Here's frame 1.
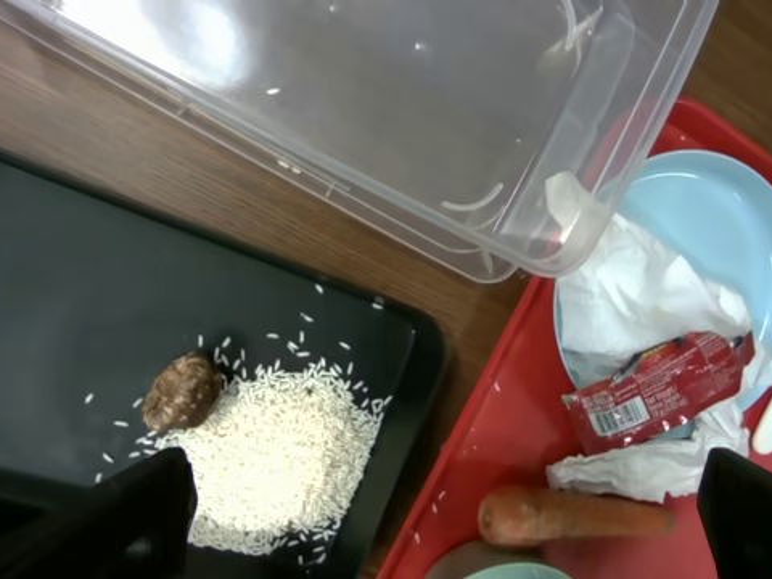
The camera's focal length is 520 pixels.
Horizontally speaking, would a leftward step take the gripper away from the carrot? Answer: yes
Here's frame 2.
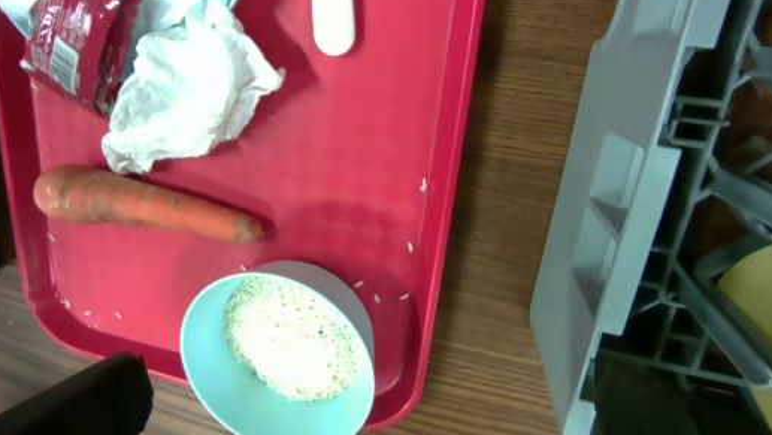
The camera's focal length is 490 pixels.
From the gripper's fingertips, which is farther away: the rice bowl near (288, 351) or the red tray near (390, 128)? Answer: rice bowl
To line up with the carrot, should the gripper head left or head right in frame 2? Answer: left
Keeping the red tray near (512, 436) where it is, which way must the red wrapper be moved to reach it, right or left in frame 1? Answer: left
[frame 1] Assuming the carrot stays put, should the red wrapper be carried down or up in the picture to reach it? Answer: down
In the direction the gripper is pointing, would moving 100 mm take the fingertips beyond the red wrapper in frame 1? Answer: no
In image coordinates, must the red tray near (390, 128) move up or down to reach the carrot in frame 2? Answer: down
